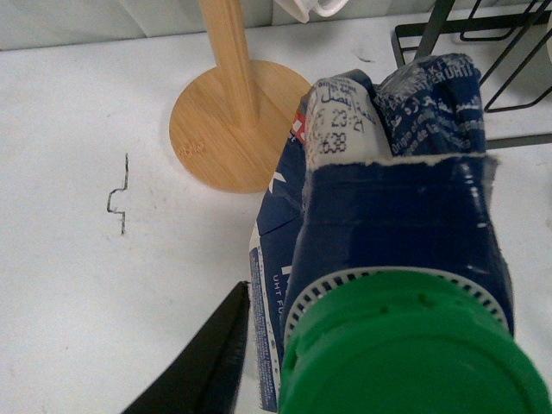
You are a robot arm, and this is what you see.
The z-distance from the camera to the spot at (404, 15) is 12.9 in.
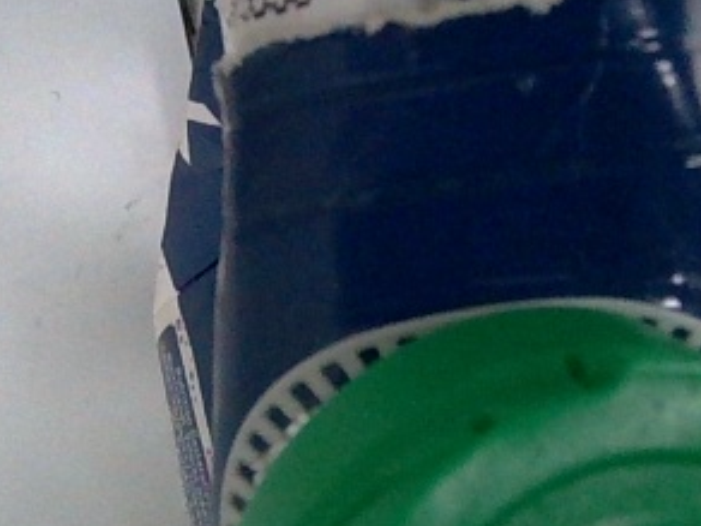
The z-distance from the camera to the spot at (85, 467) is 10.2 in.
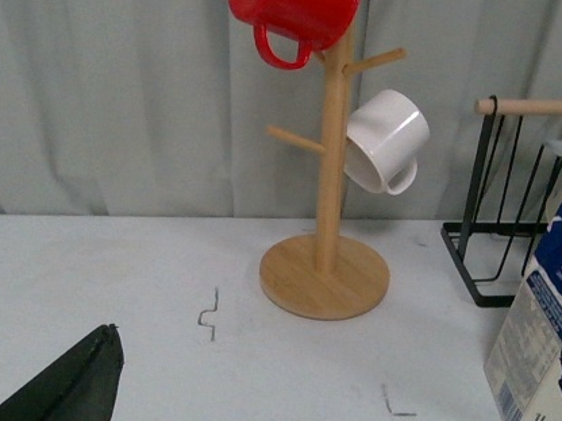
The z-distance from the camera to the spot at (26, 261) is 21.7 in.
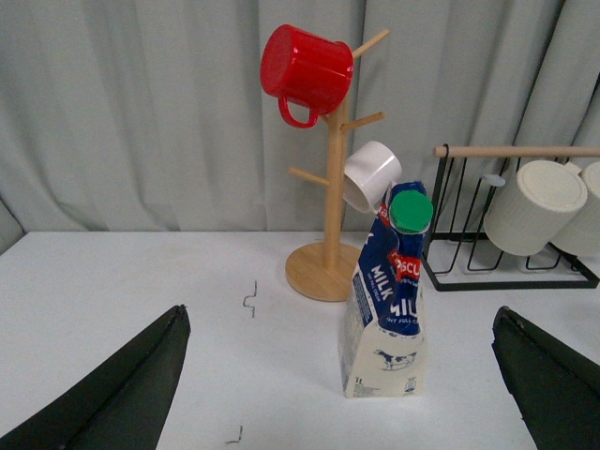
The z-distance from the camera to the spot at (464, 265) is 21.4 in.
